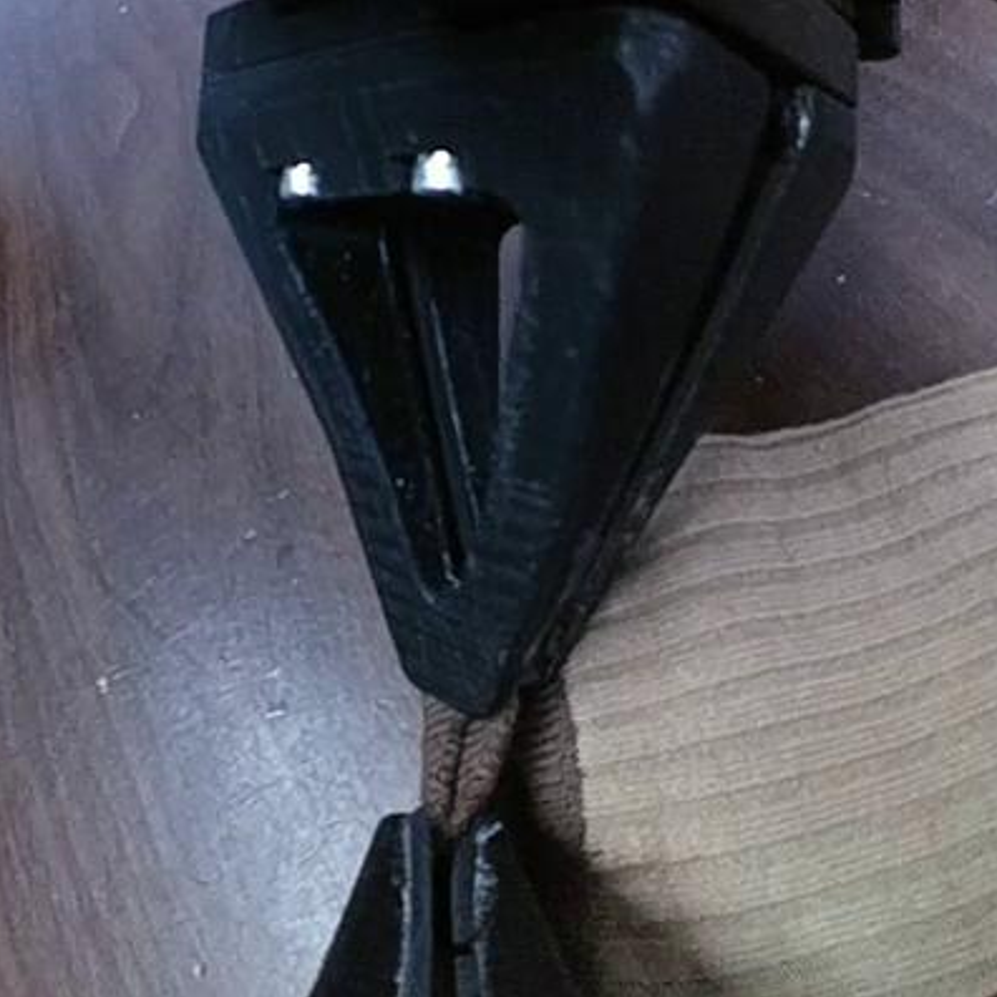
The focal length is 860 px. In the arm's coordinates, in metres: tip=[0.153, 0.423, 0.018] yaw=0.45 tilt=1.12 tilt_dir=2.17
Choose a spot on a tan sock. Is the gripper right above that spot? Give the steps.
Tan sock: at (872, 650)
Spot straight below the gripper: (462, 857)
Gap right in the image ≈ 0.054 m
Gap up in the image ≈ 0.018 m
Image right, in the arm's axes = (cos(yaw), sin(yaw)) = (cos(0.45), sin(0.45)) = (0.900, 0.435)
Image up, in the arm's axes = (-sin(yaw), cos(yaw)) = (-0.435, 0.900)
Move = gap right × image right + gap up × image up = 0.054 × (0.900, 0.435) + 0.018 × (-0.435, 0.900) = (0.041, 0.040) m
Goal = tip + move = (0.153, 0.423) + (0.041, 0.040) = (0.194, 0.463) m
Length of the move = √(0.041² + 0.040²) = 0.057 m
Lined up (within 0.02 m)? 0.057 ≥ 0.02, so no
